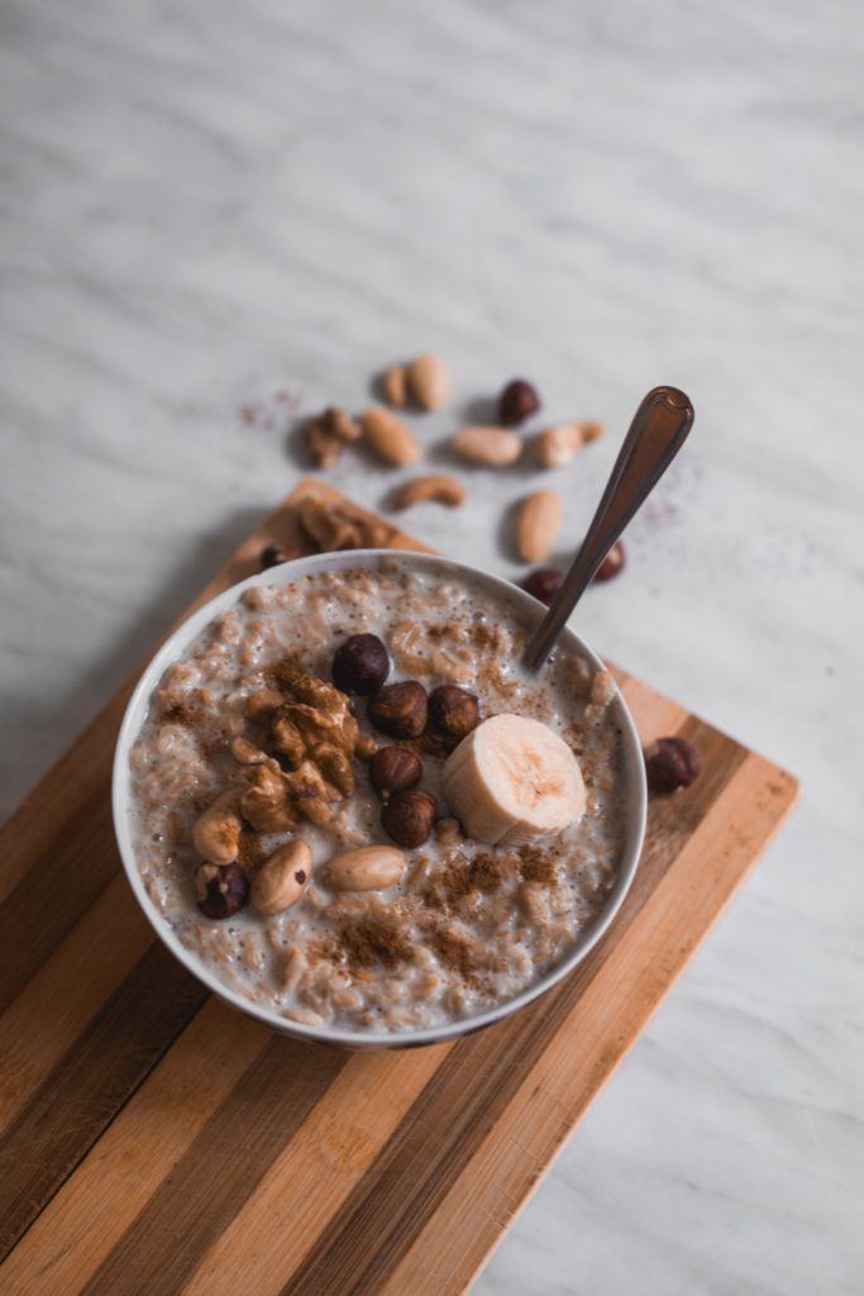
Query: How long would a straight line from the white ceramic bowl @ (337, 565) to the banana slice @ (514, 781) be? A rough figure will do.
Result: About 9 cm apart.
Query: From the camera, how far is the white ceramic bowl @ (337, 565)? A rough figure will do.
Result: I'd say 58 cm.
Query: Depth estimate for the brown spoon @ (617, 504), please. A rough figure will do.
Result: It's about 54 cm away.
Query: Along the viewing direction, how far away is the banana slice @ (514, 781)? A rough figure will do.
Result: Roughly 54 cm.
Query: Guess how far the spot at pixel (81, 249) is from the lens. A rough figure will do.
Result: Around 72 cm.
Query: Please report the distance between the lens and the spot at pixel (201, 741). A rough figure will do.
Result: Its depth is about 55 cm.
Query: depth from camera for the spot at pixel (469, 700)
A rough figure will do.
Result: I'd say 56 cm.
